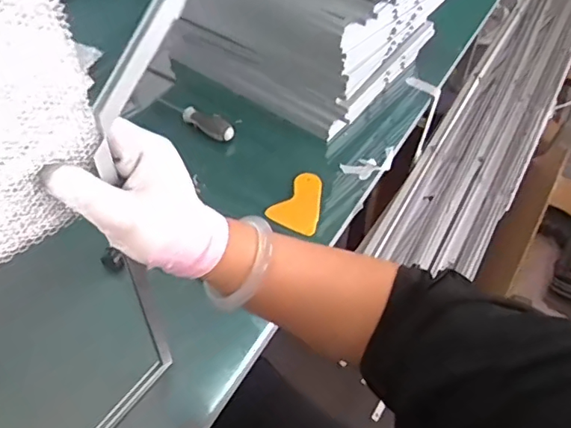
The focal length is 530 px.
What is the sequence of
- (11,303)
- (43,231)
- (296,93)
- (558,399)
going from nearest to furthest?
(558,399), (43,231), (11,303), (296,93)

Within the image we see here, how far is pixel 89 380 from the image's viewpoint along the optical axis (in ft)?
2.320

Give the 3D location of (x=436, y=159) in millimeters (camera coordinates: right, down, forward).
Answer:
(293, -106, 1019)

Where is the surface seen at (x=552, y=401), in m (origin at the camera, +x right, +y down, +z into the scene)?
(0.137, 0.096, 0.270)

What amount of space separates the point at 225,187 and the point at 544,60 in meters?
0.802

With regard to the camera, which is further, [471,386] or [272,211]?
[272,211]

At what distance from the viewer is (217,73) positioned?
2.856ft

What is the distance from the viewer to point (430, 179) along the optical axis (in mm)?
980

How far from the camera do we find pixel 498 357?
1.026 ft

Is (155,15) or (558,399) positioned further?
(155,15)

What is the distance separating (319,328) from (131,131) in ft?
0.674

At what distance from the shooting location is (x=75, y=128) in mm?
307

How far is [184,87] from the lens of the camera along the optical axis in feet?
3.106

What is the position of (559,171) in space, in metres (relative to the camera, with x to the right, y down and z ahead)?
(0.613, -0.096, 1.174)

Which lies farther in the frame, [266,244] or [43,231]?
[266,244]

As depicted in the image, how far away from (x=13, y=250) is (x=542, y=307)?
1033 mm

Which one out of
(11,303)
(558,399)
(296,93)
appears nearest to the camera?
(558,399)

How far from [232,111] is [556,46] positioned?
851 mm

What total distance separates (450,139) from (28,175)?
88.6 cm

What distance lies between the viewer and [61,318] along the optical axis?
69.7 centimetres

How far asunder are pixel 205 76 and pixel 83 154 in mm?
614

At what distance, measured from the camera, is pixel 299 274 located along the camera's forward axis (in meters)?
0.408

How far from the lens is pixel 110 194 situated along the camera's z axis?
33.1 cm
